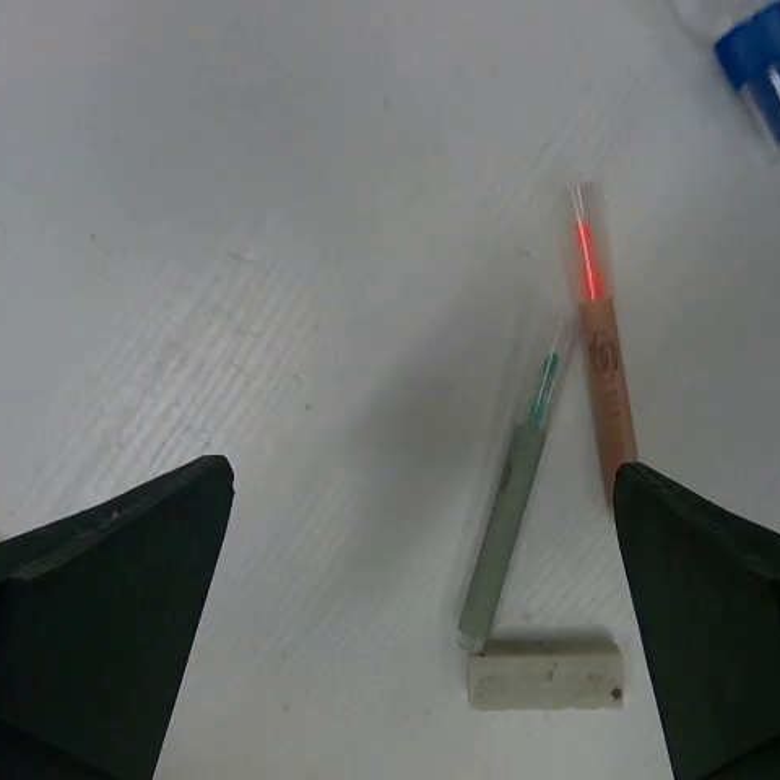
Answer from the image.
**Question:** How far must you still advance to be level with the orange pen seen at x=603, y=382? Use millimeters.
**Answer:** 61

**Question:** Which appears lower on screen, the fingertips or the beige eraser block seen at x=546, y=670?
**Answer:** the beige eraser block seen at x=546, y=670

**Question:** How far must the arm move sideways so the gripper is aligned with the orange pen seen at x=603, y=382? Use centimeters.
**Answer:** right by 6.0

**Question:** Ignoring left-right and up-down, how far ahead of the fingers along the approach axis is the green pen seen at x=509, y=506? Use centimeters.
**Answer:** 2.9

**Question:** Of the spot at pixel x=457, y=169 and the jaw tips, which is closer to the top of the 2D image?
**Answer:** the spot at pixel x=457, y=169

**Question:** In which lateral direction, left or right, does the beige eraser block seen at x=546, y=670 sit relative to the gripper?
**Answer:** right

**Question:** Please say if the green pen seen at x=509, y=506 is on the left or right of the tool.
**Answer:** right

